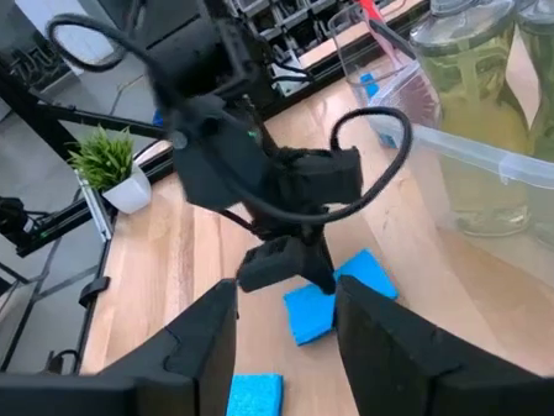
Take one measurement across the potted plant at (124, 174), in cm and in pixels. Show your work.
Real span ≈ 15.3 cm
Edges: (88, 136), (149, 201)
Span in pixels = √((149 - 88)² + (201 - 136)²) = 89 px
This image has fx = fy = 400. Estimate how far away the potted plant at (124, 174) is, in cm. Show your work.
Distance = focal length × real span / span in pixels = 400 × 15.3 / 89 = 68.8 cm
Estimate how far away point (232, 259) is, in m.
0.52
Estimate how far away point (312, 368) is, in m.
0.37
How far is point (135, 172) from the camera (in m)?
0.72
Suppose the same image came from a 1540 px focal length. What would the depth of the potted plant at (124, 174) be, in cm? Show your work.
Distance = focal length × real span / span in pixels = 1540 × 15.3 / 89 = 264.7 cm
